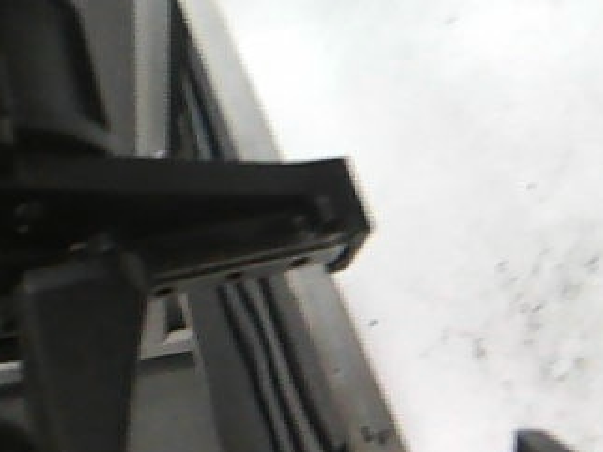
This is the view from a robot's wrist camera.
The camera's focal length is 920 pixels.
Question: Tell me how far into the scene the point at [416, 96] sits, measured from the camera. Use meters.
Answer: The depth of the point at [416, 96] is 0.368 metres.

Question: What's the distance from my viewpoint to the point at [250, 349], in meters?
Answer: The z-distance from the camera to the point at [250, 349] is 0.624 metres.

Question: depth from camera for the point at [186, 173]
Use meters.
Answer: Along the camera's viewing axis, the point at [186, 173] is 0.172 metres out.

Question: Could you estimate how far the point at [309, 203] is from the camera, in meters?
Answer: The point at [309, 203] sits 0.188 metres from the camera.

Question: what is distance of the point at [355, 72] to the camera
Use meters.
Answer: The estimated depth of the point at [355, 72] from the camera is 0.399 metres.

